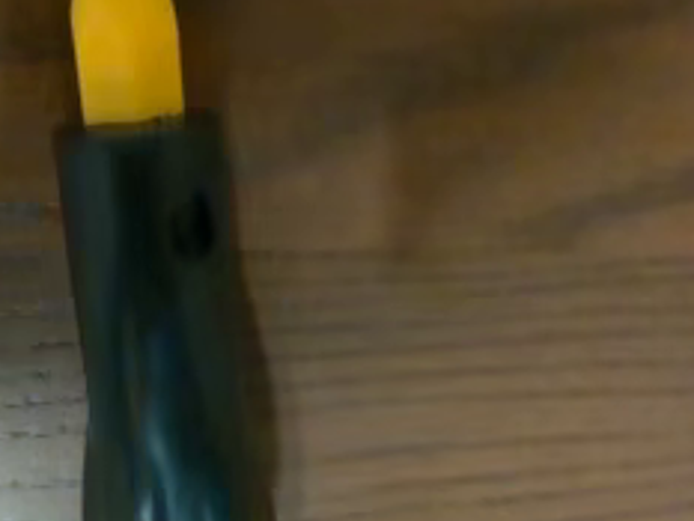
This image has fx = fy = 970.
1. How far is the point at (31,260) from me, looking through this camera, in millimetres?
The camera is 113 millimetres from the point at (31,260).
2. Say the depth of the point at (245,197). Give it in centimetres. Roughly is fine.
It's about 12 centimetres away.
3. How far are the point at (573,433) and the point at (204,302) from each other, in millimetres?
65 millimetres or so.
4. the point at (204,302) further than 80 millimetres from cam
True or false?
true
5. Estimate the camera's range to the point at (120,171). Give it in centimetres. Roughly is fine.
10 centimetres or so.
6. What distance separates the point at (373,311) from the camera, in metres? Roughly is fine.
I'd say 0.13 metres.
